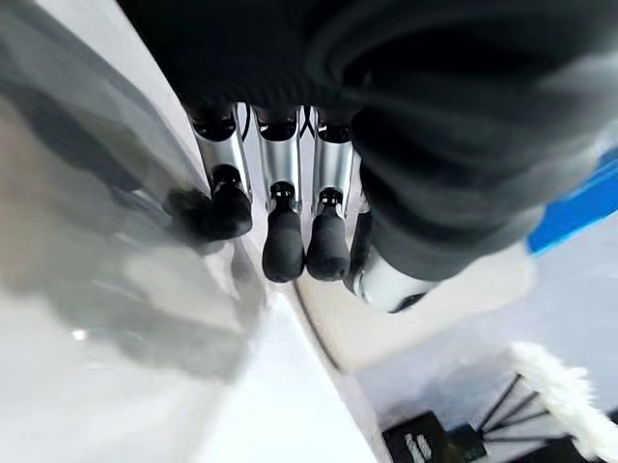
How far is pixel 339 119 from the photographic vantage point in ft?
0.377

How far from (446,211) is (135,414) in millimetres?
78

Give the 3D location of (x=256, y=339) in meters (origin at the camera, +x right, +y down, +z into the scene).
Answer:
(-0.025, 0.037, 0.127)

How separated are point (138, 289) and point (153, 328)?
11 mm

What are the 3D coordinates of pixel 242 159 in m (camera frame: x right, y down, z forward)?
(-0.033, -0.041, 0.136)

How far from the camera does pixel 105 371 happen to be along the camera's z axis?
0.062m

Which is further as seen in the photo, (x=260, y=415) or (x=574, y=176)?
(x=260, y=415)

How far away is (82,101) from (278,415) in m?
0.125

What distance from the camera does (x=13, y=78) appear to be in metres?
0.069

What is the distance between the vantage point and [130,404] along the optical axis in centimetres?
6.4

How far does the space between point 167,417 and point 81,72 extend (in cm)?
10.4

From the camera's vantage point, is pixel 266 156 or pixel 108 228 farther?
pixel 266 156

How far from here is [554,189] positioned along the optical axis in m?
0.059

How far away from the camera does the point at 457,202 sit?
0.198 feet

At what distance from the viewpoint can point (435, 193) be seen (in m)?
0.060

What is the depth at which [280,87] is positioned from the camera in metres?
0.073

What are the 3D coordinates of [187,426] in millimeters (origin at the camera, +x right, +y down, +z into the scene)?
(-32, 43, 75)

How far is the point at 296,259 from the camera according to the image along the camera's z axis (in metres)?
0.124

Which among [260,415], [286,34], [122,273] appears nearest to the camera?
[286,34]

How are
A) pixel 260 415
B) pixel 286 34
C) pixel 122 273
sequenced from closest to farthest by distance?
pixel 286 34 < pixel 122 273 < pixel 260 415

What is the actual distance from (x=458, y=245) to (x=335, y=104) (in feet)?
0.145

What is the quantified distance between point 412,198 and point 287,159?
0.288 ft

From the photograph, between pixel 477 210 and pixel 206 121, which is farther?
pixel 206 121
